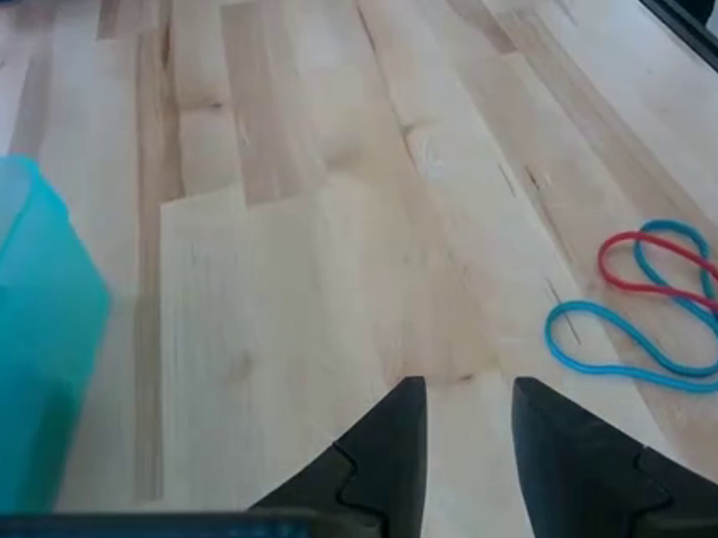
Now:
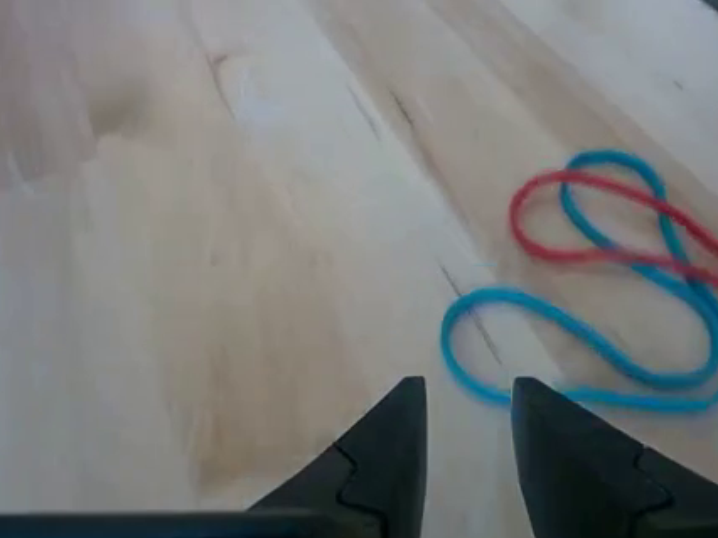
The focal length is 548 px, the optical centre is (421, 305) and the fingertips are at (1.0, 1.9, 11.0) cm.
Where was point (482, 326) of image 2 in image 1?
[571, 323]
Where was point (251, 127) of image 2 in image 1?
[429, 178]
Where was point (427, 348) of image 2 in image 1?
[536, 332]
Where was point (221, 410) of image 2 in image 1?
[406, 352]
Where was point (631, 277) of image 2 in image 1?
[673, 305]
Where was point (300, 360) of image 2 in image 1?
[455, 329]
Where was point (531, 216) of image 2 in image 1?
[612, 259]
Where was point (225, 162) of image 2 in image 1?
[411, 200]
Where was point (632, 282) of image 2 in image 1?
[674, 309]
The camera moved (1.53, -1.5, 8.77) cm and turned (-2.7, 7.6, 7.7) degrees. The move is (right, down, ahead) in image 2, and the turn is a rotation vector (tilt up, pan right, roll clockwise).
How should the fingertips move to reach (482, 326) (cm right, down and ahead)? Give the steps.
Match in image 1: (571, 323)
Lens distortion: small
Corrected for the turn = (571, 323) rotated by (2.7, -7.6, -7.7) degrees = (495, 282)
Parallax in y = 282 - 326 = -44 px
Pixels from centre = 282 - 305 = -23 px
Depth = (focal length * move down - pixels from centre * move ahead) / parallax = (548 * (-1.5) - (-23) * 8.77) / (-44) = (-822 - (-201.71)) / (-44) = -620.29 / (-44) = 14.1 cm
Right of the camera = (x - centre x) * depth / focal length = (482 - 421) * 14.1 / 548 = 1.6 cm
Down from the camera = (y - centre y) * depth / focal length = (326 - 305) * 14.1 / 548 = 0.5 cm
Offset = (right, down, depth) - fingertips = (1.6, 0.5, 14.1) - (1.0, 1.9, 11.0) = (0.6, -1.4, 3.1) cm
Is that point where the fingertips would close? no
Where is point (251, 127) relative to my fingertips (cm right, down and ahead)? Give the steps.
Match in image 1: (429, 178)
Lens distortion: small
Corrected for the turn = (429, 178) rotated by (2.7, -7.6, -7.7) degrees = (337, 154)
Parallax in x = 337 - 251 = 86 px
Pixels from centre = 337 - 421 = -84 px
Depth = (focal length * move right - pixels from centre * move ahead) / parallax = (548 * 1.53 - (-84) * 8.77) / 86 = (838.44 - (-736.68)) / 86 = 1575.12 / 86 = 18.3 cm
Right of the camera = (x - centre x) * depth / focal length = (251 - 421) * 18.3 / 548 = -5.7 cm
Down from the camera = (y - centre y) * depth / focal length = (127 - 305) * 18.3 / 548 = -5.9 cm
Offset = (right, down, depth) - fingertips = (-5.7, -5.9, 18.3) - (1.0, 1.9, 11.0) = (-6.7, -7.8, 7.3) cm
Is that point where the fingertips would close? no
